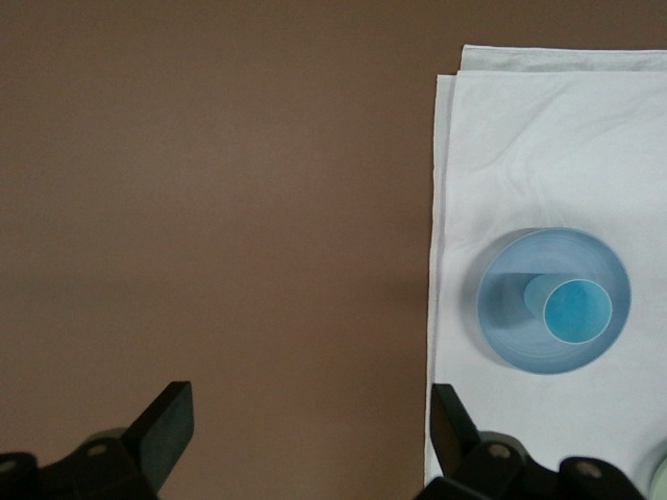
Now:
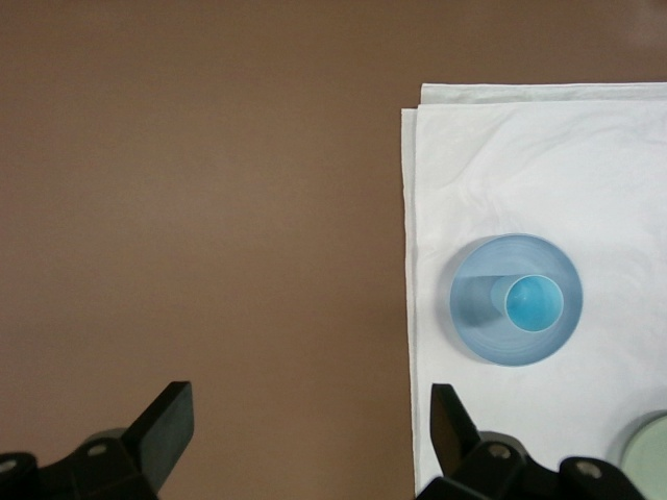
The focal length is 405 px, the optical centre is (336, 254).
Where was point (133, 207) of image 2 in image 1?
[128, 177]
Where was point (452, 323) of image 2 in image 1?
[478, 322]
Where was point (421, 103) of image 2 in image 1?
[461, 69]
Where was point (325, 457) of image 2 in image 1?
[330, 454]
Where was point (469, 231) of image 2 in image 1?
[505, 222]
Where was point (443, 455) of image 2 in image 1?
on the gripper
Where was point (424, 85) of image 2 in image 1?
[466, 47]
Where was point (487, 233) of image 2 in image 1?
[525, 225]
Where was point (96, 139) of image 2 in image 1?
[85, 96]
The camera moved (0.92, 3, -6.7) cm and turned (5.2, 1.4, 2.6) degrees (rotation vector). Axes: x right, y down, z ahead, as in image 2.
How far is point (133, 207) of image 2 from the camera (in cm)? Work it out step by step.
Same point in image 1: (128, 177)
Lens distortion: small
Without the rotation = (128, 177) rotated by (-5.2, -1.4, -2.6) degrees = (115, 223)
Shift in x = 115 - 133 = -18 px
Pixels from centre = 115 - 336 = -221 px
Depth = (focal length * move right - pixels from centre * move ahead) / shift = (405 * 0.92 - (-221) * (-6.7)) / (-18) = (372.6 - 1480.7) / (-18) = -1108.1 / (-18) = 61.6 cm
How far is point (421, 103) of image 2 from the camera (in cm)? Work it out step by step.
Same point in image 1: (461, 69)
Lens distortion: small
Without the rotation = (461, 69) rotated by (-5.2, -1.4, -2.6) degrees = (439, 108)
Shift in x = 439 - 421 = 18 px
Pixels from centre = 439 - 336 = 103 px
Depth = (focal length * move right - pixels from centre * move ahead) / shift = (405 * 0.92 - 103 * (-6.7)) / 18 = (372.6 - (-690.1)) / 18 = 1062.7 / 18 = 59.0 cm
